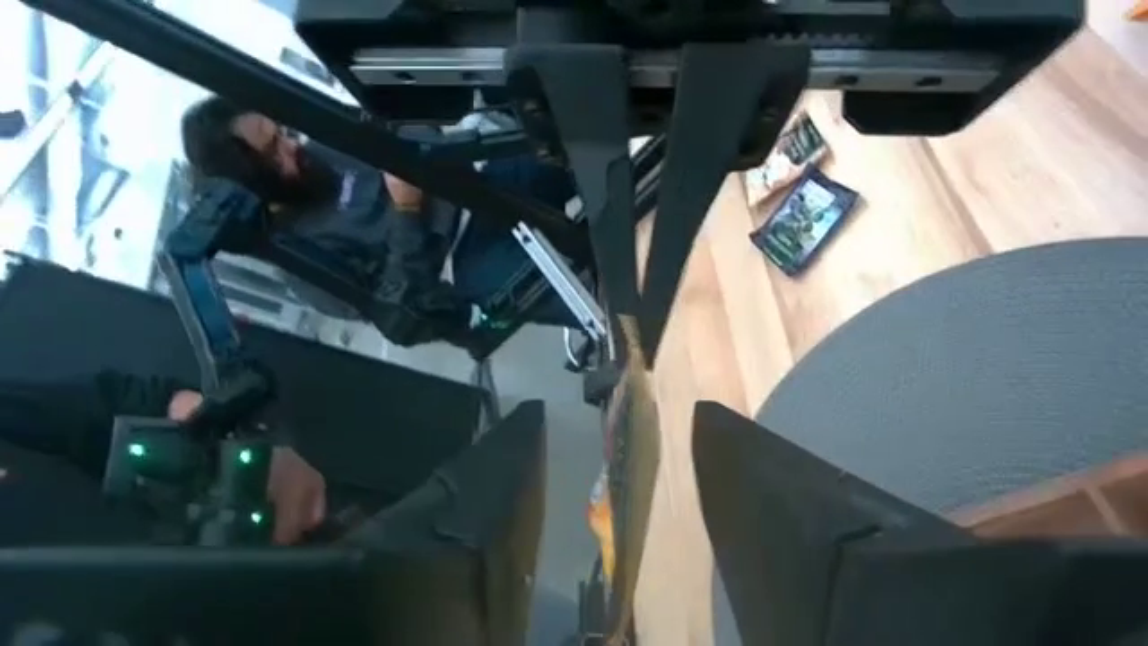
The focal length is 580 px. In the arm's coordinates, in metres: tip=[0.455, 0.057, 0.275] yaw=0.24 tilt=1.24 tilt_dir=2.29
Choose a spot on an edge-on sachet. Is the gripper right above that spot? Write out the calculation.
Edge-on sachet: pixel (617, 476)
Where the gripper would land: (1131, 606)
Gap right in the image ≈ -0.018 m
Gap up in the image ≈ -0.001 m
Image right, in the arm's axes = (cos(yaw), sin(yaw)) = (cos(0.24), sin(0.24)) = (0.971, 0.238)
Image up, in the arm's axes = (-sin(yaw), cos(yaw)) = (-0.238, 0.971)
Move = gap right × image right + gap up × image up = -0.018 × (0.971, 0.238) + (-0.001) × (-0.238, 0.971) = (-0.017, -0.005) m
Target = tip + move = (0.455, 0.057) + (-0.017, -0.005) = (0.438, 0.052) m
Distance to move = √((-0.017)² + (-0.005)²) = 0.018 m
Lined up (within 0.02 m)? 0.018 < 0.02, so yes
